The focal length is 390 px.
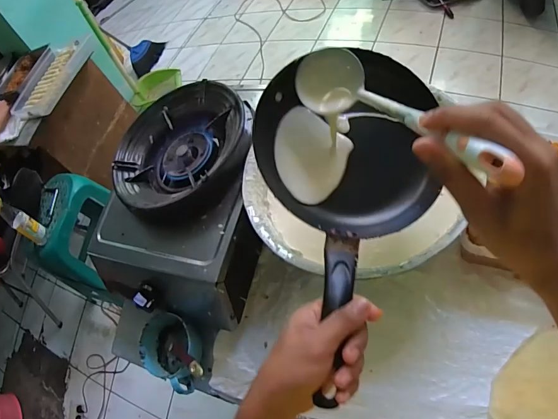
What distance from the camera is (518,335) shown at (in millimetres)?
416

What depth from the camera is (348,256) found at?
1.192ft

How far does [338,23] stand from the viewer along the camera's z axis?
423.9cm

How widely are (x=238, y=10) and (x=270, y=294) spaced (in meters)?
2.24

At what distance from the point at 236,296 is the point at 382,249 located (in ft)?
0.69

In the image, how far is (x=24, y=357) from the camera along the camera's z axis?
64.74 inches

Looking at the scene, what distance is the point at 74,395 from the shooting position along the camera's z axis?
138.3cm

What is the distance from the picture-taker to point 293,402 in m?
0.30

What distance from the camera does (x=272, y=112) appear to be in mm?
406

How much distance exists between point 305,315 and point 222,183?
0.885 feet

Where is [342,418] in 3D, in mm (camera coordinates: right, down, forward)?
(73, 272, 450)

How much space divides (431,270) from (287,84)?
31.2 cm

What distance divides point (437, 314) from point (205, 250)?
12.58 inches

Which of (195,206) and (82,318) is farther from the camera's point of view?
(82,318)

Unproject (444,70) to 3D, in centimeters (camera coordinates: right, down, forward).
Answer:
(70.4, -63.9, 154.0)

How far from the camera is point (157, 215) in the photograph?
562 millimetres

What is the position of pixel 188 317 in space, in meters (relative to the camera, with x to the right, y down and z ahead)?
(-0.139, 0.154, 0.549)

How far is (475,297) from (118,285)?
0.56m

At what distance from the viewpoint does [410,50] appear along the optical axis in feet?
5.43
